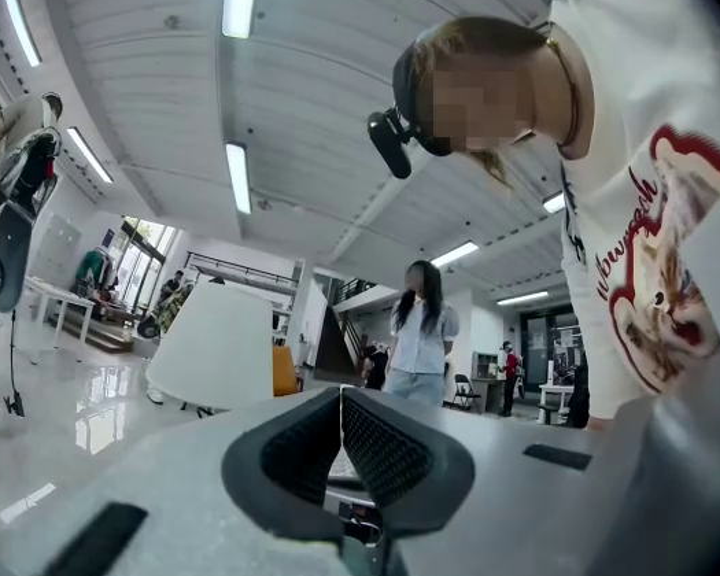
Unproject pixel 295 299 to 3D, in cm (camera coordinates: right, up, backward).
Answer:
(-120.0, -22.0, -373.4)

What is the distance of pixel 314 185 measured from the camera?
2.525 metres

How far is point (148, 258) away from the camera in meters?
5.351

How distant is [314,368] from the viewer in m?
5.861

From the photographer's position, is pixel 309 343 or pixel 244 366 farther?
pixel 309 343

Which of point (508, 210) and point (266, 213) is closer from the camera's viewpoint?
point (508, 210)

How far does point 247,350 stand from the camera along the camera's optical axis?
0.270 m

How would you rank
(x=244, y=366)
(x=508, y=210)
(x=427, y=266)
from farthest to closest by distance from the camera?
(x=508, y=210) > (x=427, y=266) > (x=244, y=366)

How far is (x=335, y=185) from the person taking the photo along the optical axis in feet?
8.188

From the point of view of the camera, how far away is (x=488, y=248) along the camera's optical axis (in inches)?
127.78

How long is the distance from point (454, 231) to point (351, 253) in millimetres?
2011

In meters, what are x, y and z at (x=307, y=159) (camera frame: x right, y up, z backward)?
(-0.576, 1.487, -2.112)

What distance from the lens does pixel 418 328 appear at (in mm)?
1305

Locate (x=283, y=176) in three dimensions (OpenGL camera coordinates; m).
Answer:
(-0.969, 1.457, -2.369)

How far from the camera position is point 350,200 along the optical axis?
2.752 meters

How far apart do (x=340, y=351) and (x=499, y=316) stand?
4835 mm

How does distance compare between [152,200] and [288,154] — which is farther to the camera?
[152,200]

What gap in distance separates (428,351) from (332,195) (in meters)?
2.340

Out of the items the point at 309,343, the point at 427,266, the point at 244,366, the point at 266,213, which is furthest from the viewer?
the point at 309,343

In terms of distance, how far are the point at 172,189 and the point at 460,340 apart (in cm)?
661.3

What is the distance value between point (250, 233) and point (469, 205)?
3.958 metres

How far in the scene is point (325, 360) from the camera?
6150mm

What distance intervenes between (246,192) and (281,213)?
96.6 centimetres
